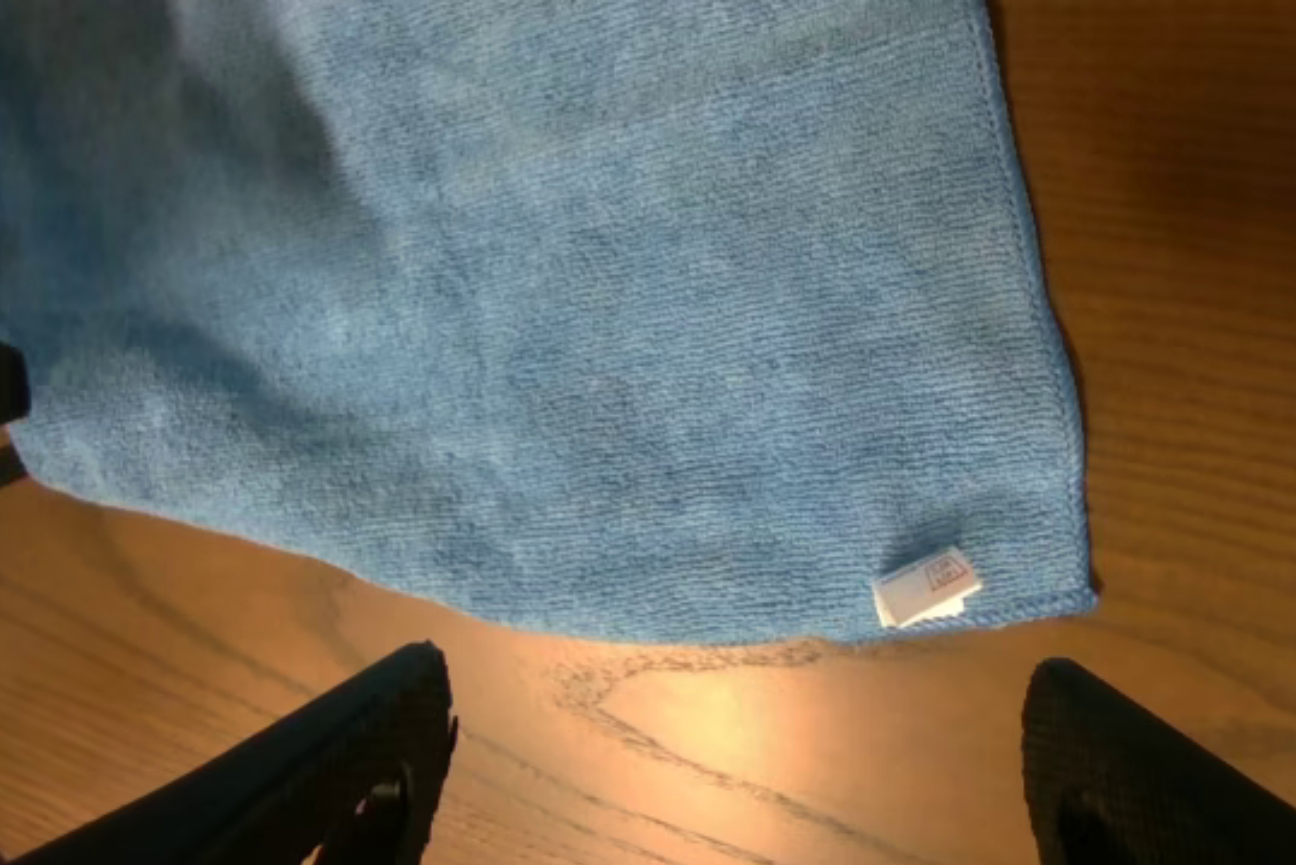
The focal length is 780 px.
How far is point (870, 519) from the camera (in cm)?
19.8
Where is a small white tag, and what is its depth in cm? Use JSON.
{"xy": [921, 593], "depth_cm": 19.4}
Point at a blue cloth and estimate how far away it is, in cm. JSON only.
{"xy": [519, 299], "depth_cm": 21.4}
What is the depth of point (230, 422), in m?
0.238
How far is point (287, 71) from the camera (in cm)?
22.2
